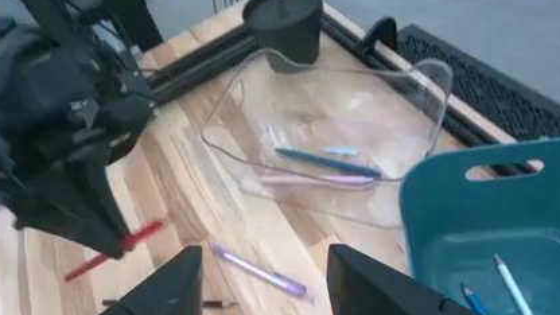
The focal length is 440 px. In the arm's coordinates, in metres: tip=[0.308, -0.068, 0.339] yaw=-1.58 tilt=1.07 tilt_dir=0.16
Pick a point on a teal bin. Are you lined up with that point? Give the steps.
Teal bin: at (545, 237)
Going straight down, the gripper lands: below the picture
Gap right in the picture ≈ 0.213 m
Gap up in the picture ≈ 0.175 m
Picture right, in the arm's axes = (cos(yaw), sin(yaw)) = (cos(-1.58), sin(-1.58)) = (-0.009, -1.000)
Picture up, in the arm's axes = (-sin(yaw), cos(yaw)) = (1.000, -0.009)
Move = gap right × picture right + gap up × picture up = 0.213 × (-0.009, -1.000) + 0.175 × (1.000, -0.009) = (0.173, -0.215) m
New position = tip + move = (0.308, -0.068) + (0.173, -0.215) = (0.481, -0.283) m
Length of the move = √(0.173² + (-0.215)²) = 0.276 m
Lined up (within 0.02 m)? 0.276 ≥ 0.02, so no
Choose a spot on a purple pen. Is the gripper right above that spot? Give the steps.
Purple pen: at (271, 277)
Going straight down, the gripper lands: below the picture
Gap right in the picture ≈ -0.062 m
Gap up in the picture ≈ 0.176 m
Picture right, in the arm's axes = (cos(yaw), sin(yaw)) = (cos(-1.58), sin(-1.58)) = (-0.009, -1.000)
Picture up, in the arm's axes = (-sin(yaw), cos(yaw)) = (1.000, -0.009)
Move = gap right × picture right + gap up × picture up = -0.062 × (-0.009, -1.000) + 0.176 × (1.000, -0.009) = (0.177, 0.060) m
New position = tip + move = (0.308, -0.068) + (0.177, 0.060) = (0.485, -0.008) m
Length of the move = √(0.177² + 0.060²) = 0.187 m
Lined up (within 0.02 m)? 0.187 ≥ 0.02, so no
